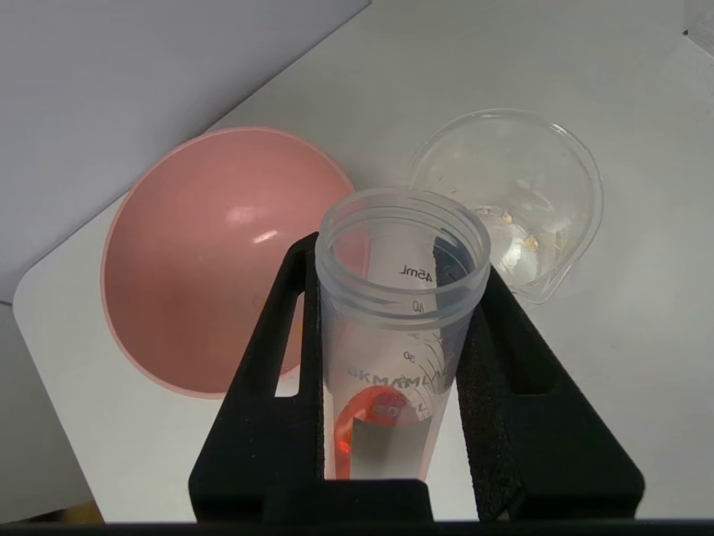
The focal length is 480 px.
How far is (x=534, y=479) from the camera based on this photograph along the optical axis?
65 mm

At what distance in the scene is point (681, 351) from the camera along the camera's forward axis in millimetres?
271

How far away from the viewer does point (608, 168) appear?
0.306 m

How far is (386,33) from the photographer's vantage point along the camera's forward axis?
36.1 centimetres

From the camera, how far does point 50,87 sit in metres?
0.268

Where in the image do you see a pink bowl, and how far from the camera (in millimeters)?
[207, 261], 316 millimeters

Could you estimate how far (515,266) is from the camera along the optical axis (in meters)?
0.299

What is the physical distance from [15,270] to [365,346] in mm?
370

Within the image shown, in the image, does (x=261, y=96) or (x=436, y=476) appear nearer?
(x=436, y=476)

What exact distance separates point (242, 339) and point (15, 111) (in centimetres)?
18.6

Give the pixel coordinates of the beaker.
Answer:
[527, 193]

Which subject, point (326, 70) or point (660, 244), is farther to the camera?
point (326, 70)

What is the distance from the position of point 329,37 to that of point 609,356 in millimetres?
297

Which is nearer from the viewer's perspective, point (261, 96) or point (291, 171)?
point (291, 171)

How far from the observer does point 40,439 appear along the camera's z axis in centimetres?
59.1

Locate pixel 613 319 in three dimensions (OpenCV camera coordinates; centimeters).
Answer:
(14.8, 3.0, 28.2)

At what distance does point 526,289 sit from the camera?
11.52 inches

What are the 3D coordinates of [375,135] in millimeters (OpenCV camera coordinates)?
(13, -94, 341)

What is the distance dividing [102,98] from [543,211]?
0.936 feet

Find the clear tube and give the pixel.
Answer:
[402, 313]
